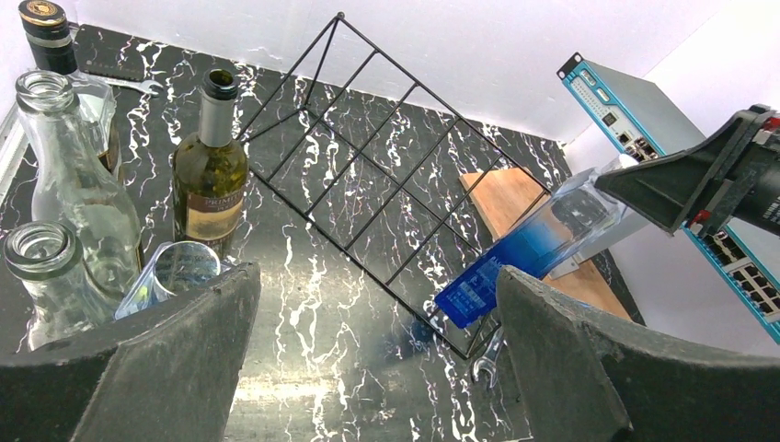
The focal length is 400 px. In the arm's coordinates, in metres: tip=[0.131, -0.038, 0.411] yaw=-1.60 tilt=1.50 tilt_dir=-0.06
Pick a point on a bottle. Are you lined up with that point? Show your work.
Bottle: pixel (210, 157)
Going straight down, the gripper lands at: (236, 429)
Offset right in the image ≈ -0.092 m
Offset up in the image ≈ 0.202 m
Image right, in the arm's axes = (cos(yaw), sin(yaw)) = (cos(-1.60), sin(-1.60)) = (-0.029, -1.000)
Image up, in the arm's axes = (-sin(yaw), cos(yaw)) = (1.000, -0.029)
Move = offset right × image right + offset up × image up = -0.092 × (-0.029, -1.000) + 0.202 × (1.000, -0.029) = (0.205, 0.086) m
Goal = tip + move = (0.131, -0.038) + (0.205, 0.086) = (0.336, 0.048) m
Length of the move = √(0.205² + 0.086²) = 0.222 m
Lined up (within 0.02 m)? 0.222 ≥ 0.02, so no
